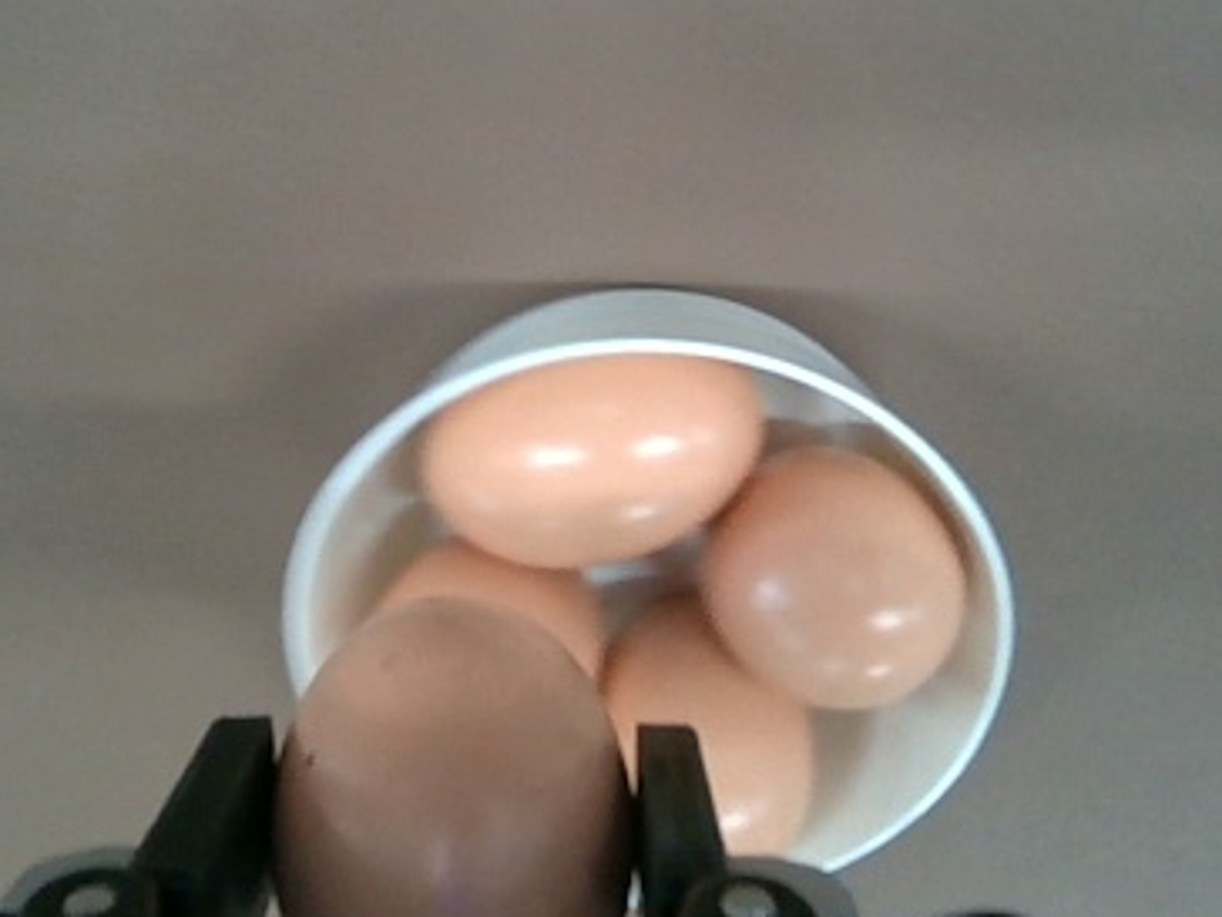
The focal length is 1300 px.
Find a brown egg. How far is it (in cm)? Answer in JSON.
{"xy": [830, 569], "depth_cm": 21.0}
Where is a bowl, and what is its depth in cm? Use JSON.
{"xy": [884, 760], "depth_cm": 22.5}
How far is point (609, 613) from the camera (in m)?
0.239
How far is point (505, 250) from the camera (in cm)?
23.5
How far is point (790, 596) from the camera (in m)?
0.211
